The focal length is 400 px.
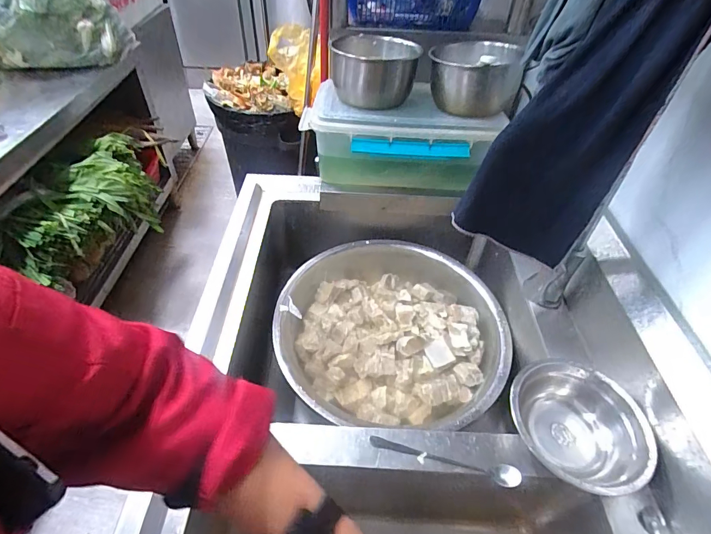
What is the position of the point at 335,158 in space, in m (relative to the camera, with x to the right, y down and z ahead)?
(-0.046, -0.246, 0.892)

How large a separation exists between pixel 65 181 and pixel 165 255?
0.746 metres

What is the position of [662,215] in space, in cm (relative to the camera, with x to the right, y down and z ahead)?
(44.9, -7.6, 59.4)

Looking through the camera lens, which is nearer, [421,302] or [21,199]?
[421,302]

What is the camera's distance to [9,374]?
0.227 m

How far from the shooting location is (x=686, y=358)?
0.512 meters

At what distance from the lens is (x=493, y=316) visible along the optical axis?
0.829 meters

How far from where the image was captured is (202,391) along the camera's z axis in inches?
12.73

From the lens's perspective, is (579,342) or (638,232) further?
(579,342)

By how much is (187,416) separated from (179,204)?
2034mm

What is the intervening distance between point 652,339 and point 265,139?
1166mm

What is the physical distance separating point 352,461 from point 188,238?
6.088 feet

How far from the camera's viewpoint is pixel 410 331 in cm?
82.6

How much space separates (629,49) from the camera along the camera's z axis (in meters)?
0.433

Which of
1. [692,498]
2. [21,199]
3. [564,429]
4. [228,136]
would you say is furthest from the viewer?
[228,136]

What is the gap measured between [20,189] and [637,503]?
1.585 metres

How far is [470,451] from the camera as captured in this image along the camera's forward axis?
1.829ft

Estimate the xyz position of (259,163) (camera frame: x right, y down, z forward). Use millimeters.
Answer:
(-331, -357, 1350)

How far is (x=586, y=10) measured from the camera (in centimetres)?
58.6

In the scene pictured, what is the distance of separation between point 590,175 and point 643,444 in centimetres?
33.7

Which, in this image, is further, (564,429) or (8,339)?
(564,429)

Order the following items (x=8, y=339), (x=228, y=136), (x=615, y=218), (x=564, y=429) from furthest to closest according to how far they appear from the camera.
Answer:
(x=228, y=136)
(x=615, y=218)
(x=564, y=429)
(x=8, y=339)

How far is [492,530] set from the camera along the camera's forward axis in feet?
2.322
